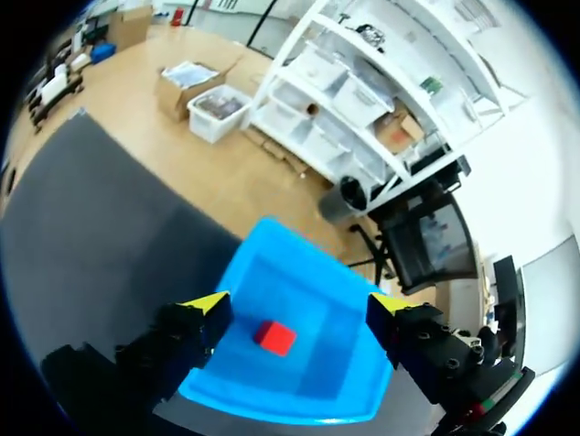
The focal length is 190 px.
Which sits further from the lens, the red cube located at (273, 337) or the blue box located at (305, 278)?
blue box
Which one is closer to the lens, the spot at pixel (435, 130) or the spot at pixel (250, 80), in this image?
spot at pixel (435, 130)
distance camera the spot at pixel (234, 181)
Answer in centimeters.
110.1
